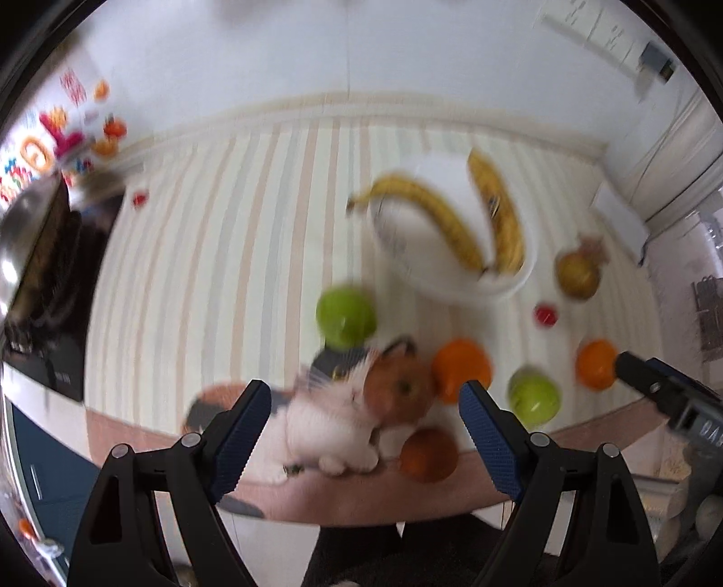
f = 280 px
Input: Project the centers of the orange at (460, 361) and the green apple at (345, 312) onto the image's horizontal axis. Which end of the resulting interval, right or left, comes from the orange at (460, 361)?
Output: right
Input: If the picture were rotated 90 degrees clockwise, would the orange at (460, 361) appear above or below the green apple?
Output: below
